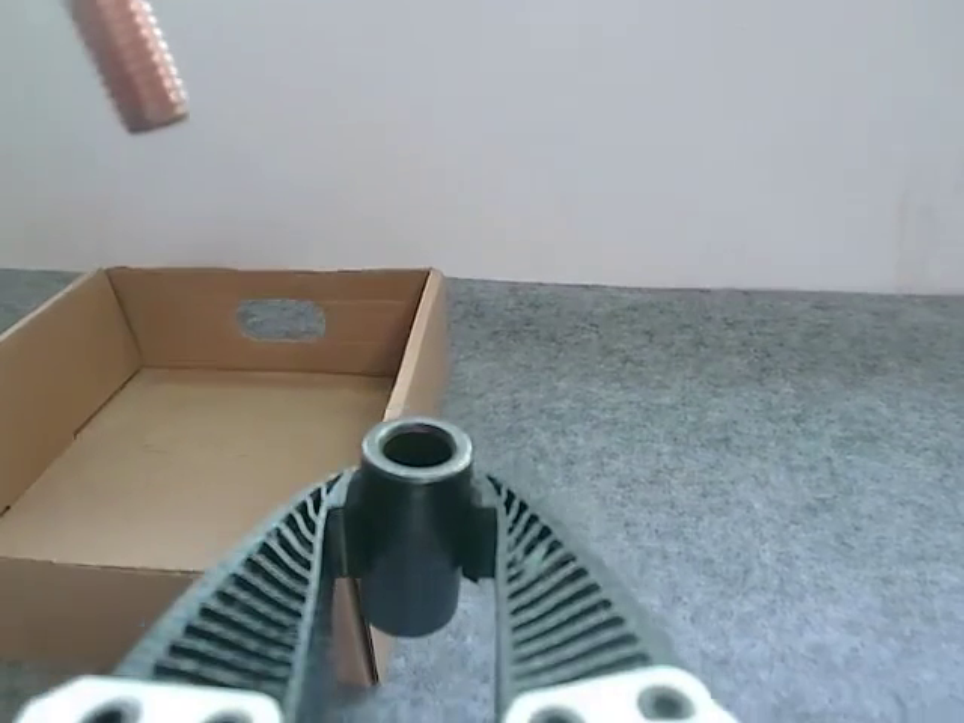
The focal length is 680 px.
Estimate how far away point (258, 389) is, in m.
0.373
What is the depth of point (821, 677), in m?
0.230
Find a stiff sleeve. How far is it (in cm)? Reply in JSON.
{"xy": [410, 570], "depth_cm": 11.5}
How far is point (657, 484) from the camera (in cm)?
30.0
